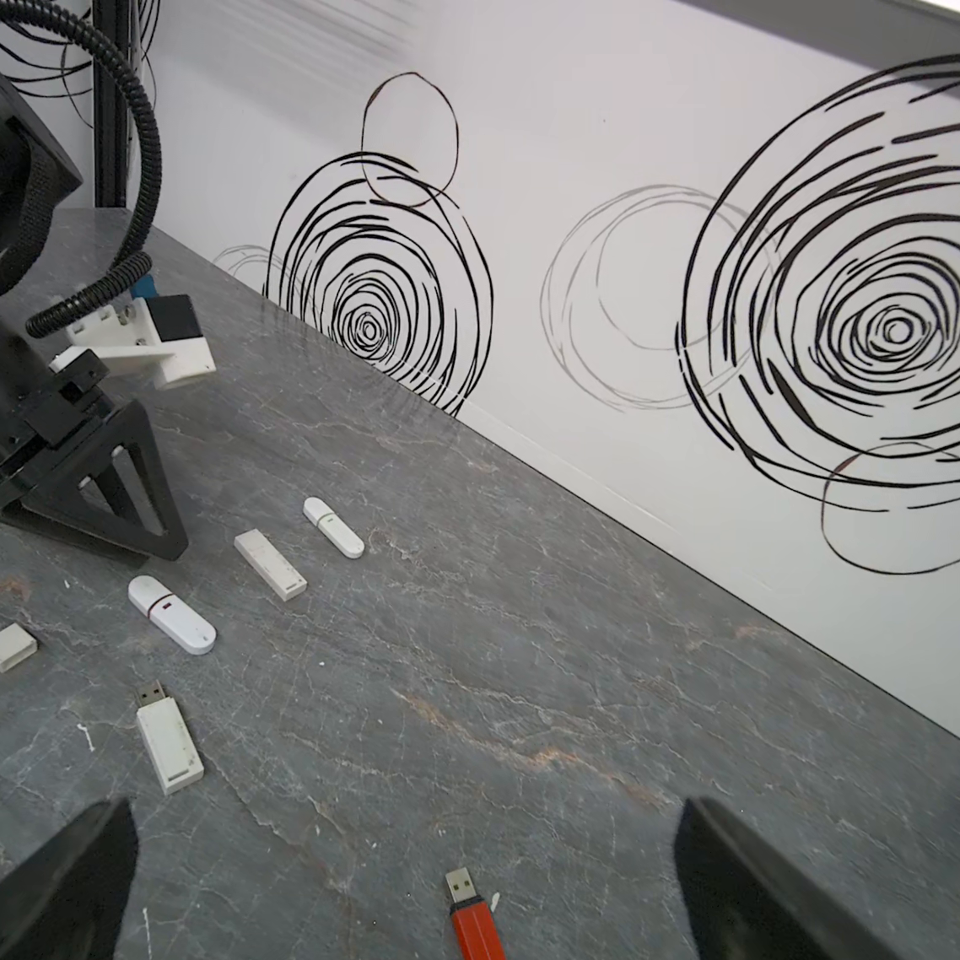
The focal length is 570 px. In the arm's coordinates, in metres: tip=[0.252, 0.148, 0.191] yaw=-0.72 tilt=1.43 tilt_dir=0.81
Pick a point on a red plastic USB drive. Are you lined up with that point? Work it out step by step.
Red plastic USB drive: at (480, 941)
Where the gripper would land if lowered vertically: below the image
Gap right in the image ≈ 0.083 m
Gap up in the image ≈ 0.051 m
Image right, in the arm's axes = (cos(yaw), sin(yaw)) = (cos(-0.72), sin(-0.72)) = (0.752, -0.659)
Image up, in the arm's axes = (-sin(yaw), cos(yaw)) = (0.659, 0.752)
Move = gap right × image right + gap up × image up = 0.083 × (0.752, -0.659) + 0.051 × (0.659, 0.752) = (0.096, -0.016) m
Goal = tip + move = (0.252, 0.148) + (0.096, -0.016) = (0.348, 0.132) m
Length of the move = √(0.096² + (-0.016)²) = 0.097 m
Lined up (within 0.02 m)? 0.097 ≥ 0.02, so no
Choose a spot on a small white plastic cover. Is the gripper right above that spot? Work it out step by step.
Small white plastic cover: at (8, 647)
Where the gripper would land if lowered vertically: below the image
Gap right in the image ≈ -0.156 m
Gap up in the image ≈ 0.140 m
Image right, in the arm's axes = (cos(yaw), sin(yaw)) = (cos(-0.72), sin(-0.72)) = (0.752, -0.659)
Image up, in the arm's axes = (-sin(yaw), cos(yaw)) = (0.659, 0.752)
Move = gap right × image right + gap up × image up = -0.156 × (0.752, -0.659) + 0.140 × (0.659, 0.752) = (-0.025, 0.208) m
Goal = tip + move = (0.252, 0.148) + (-0.025, 0.208) = (0.227, 0.356) m
Length of the move = √((-0.025)² + 0.208²) = 0.209 m
Lined up (within 0.02 m)? 0.209 ≥ 0.02, so no
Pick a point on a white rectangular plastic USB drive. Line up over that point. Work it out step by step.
White rectangular plastic USB drive: at (168, 740)
Where the gripper would land if lowered vertically: below the image
Gap right in the image ≈ -0.070 m
Gap up in the image ≈ 0.110 m
Image right, in the arm's axes = (cos(yaw), sin(yaw)) = (cos(-0.72), sin(-0.72)) = (0.752, -0.659)
Image up, in the arm's axes = (-sin(yaw), cos(yaw)) = (0.659, 0.752)
Move = gap right × image right + gap up × image up = -0.070 × (0.752, -0.659) + 0.110 × (0.659, 0.752) = (0.020, 0.129) m
Goal = tip + move = (0.252, 0.148) + (0.020, 0.129) = (0.272, 0.277) m
Length of the move = √(0.020² + 0.129²) = 0.131 m
Lined up already (within 0.02 m)? 0.131 ≥ 0.02, so no
